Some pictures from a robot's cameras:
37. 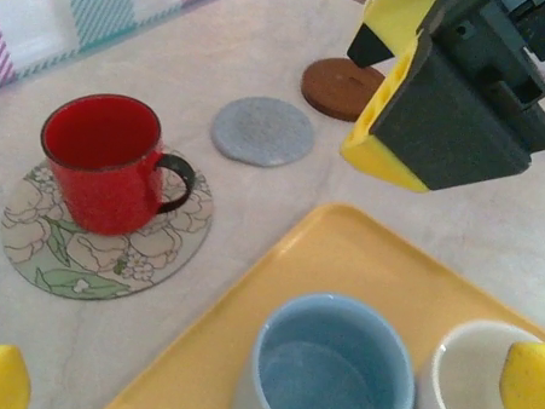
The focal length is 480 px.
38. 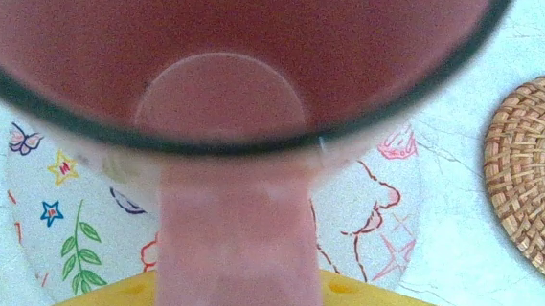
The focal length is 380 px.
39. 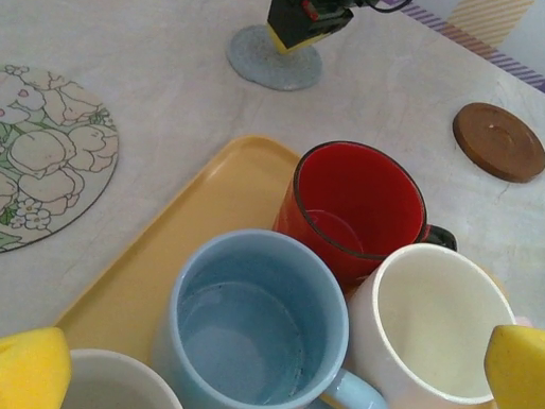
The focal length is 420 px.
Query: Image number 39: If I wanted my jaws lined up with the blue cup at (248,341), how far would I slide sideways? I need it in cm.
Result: Maybe 1.7 cm to the left.
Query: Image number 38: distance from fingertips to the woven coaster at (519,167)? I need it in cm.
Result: The gap is 14.5 cm.
